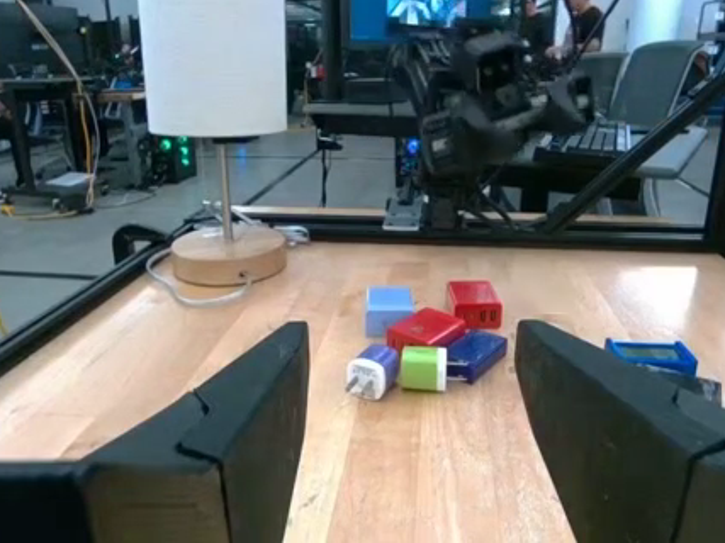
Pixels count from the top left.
[request] Tell me the distance from the viewpoint to the red charger at 474,304.
[reply] 19.9 inches
[request] Tell me whether the red block at 432,330 is left or right of the end effector.
[reply] right
[request] How much farther forward along the gripper's axis is the pale blue block at 391,304 than the fingertips?
[reply] 14.4 inches
[request] Please report the distance between the lens and the red block at 432,330.
[reply] 18.3 inches
[request] how much left or right till im lined up with the red charger at 474,304
[reply] right: 3.7 inches
